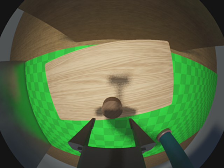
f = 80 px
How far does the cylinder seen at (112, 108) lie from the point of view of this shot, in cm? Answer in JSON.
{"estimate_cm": 20.4}
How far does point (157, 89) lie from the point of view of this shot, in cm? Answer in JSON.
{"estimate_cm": 22.6}
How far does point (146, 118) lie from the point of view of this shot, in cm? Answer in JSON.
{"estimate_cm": 24.8}
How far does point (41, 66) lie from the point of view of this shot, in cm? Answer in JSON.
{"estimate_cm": 21.5}
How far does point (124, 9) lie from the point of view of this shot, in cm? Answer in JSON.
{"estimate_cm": 29.7}
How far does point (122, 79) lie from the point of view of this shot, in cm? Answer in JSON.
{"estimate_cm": 22.1}
